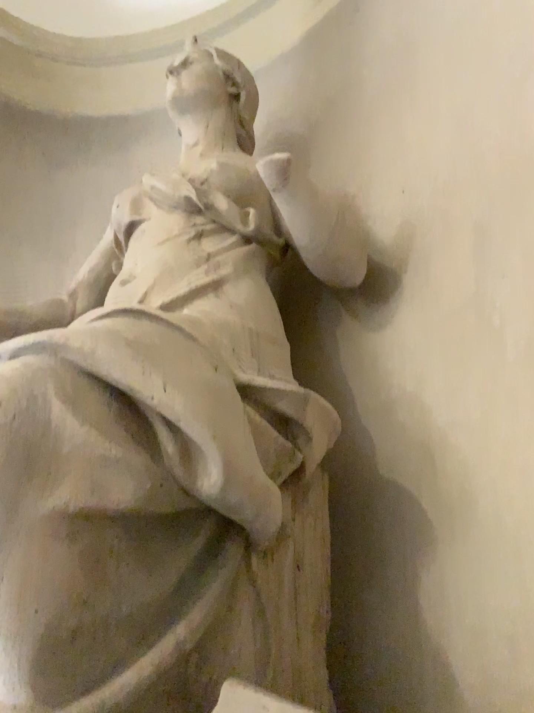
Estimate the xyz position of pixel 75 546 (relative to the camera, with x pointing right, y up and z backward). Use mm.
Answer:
(-335, -332, -1032)

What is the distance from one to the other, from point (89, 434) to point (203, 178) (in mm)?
1240

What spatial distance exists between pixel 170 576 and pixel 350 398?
3.48 ft

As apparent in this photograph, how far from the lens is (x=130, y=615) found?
1085 millimetres

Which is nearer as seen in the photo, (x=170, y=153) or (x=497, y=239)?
(x=497, y=239)

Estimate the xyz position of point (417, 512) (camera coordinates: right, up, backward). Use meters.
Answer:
(0.43, -0.45, -1.71)

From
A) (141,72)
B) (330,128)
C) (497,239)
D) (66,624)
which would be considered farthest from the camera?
(141,72)

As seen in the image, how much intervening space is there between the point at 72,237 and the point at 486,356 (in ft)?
7.98

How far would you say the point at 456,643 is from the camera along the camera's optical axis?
1489mm

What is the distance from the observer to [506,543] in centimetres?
143

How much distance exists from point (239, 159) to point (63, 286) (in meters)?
1.37

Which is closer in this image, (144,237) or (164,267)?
(164,267)

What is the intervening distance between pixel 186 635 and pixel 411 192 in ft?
5.39

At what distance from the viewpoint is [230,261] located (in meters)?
1.88

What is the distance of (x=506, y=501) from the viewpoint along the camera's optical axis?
146 cm

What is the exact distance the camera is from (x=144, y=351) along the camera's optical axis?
48.5 inches

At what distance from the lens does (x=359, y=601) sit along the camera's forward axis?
1777 millimetres

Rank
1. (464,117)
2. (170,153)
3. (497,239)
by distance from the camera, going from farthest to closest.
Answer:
1. (170,153)
2. (464,117)
3. (497,239)

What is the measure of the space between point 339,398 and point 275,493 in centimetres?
87

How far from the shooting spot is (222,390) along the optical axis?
1325 mm

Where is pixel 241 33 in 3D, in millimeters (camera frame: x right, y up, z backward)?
(-155, 1900, -3521)

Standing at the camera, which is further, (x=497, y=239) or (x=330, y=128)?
(x=330, y=128)

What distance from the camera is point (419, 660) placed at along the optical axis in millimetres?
1563
